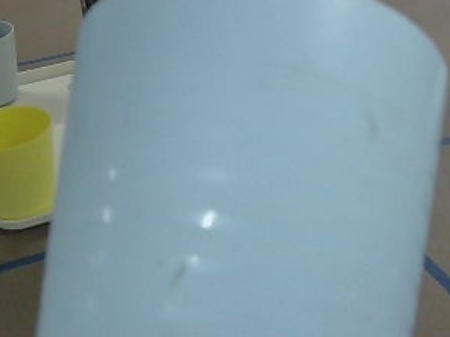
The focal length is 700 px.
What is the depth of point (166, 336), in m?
0.15
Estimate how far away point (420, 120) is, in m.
0.17
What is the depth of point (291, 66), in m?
0.16
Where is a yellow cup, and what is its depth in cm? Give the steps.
Position in the image: (5, 143)
Edge pixels: (3, 108), (12, 219)
Apparent size = sqrt((12 - 3)^2 + (219 - 108)^2) = 111 px
Physical size ≈ 9.7 cm
Distance = focal length * physical size / apparent size = 700 * 9.7 / 111 = 61.2 cm
